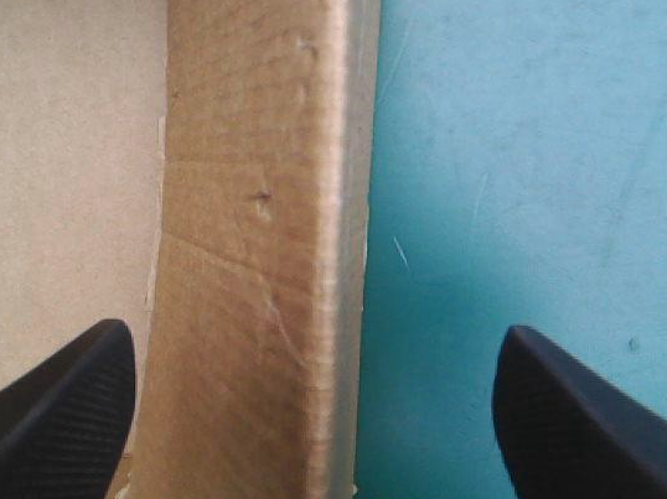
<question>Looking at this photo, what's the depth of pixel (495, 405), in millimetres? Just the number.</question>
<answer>125</answer>
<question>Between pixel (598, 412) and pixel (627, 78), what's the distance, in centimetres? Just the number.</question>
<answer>14</answer>
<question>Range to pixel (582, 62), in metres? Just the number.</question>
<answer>0.19</answer>
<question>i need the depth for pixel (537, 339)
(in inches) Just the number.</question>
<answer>4</answer>
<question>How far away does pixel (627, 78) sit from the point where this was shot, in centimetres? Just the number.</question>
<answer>19</answer>
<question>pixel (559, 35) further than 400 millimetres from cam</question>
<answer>no</answer>
